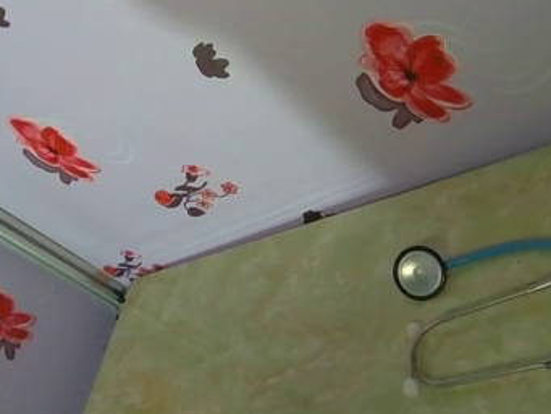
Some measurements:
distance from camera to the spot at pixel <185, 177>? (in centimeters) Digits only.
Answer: 72.0
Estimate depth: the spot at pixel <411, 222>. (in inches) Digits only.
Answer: 23.8
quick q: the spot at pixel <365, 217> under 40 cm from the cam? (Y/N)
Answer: N
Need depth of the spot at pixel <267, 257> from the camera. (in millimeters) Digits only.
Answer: 732
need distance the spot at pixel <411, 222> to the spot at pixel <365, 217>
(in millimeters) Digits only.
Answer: 60
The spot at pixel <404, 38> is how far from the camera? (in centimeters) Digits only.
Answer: 51.4
